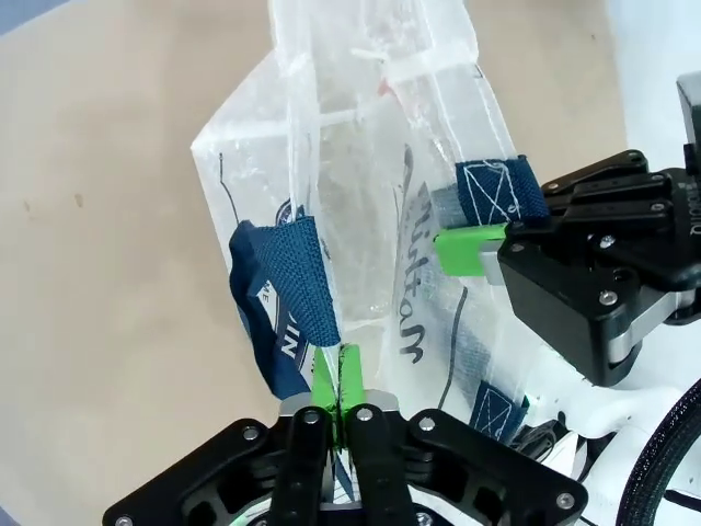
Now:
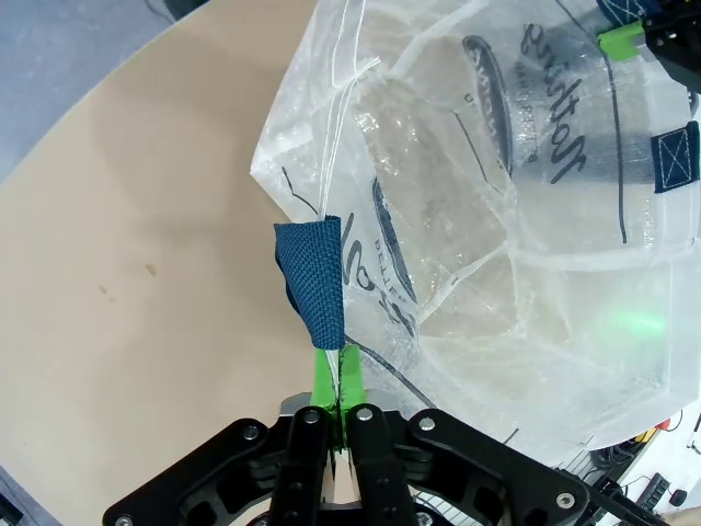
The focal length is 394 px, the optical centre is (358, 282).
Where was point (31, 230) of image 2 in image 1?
out of view
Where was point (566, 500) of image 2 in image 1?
on the gripper
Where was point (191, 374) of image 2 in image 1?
[86, 313]
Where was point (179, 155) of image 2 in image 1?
[145, 92]
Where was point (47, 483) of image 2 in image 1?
out of view
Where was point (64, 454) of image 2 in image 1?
out of view
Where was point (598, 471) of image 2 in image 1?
hidden
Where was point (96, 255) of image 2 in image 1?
[32, 167]
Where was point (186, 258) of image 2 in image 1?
[117, 199]
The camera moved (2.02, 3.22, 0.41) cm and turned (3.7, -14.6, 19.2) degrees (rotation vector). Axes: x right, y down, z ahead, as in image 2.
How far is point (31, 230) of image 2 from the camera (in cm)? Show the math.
Match in image 1: out of view, so can't triangulate
Estimated depth ≈ 31.5 cm
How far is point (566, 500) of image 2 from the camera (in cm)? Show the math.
Match in image 1: it moves with the camera, so can't triangulate
Estimated depth ≈ 7.3 cm
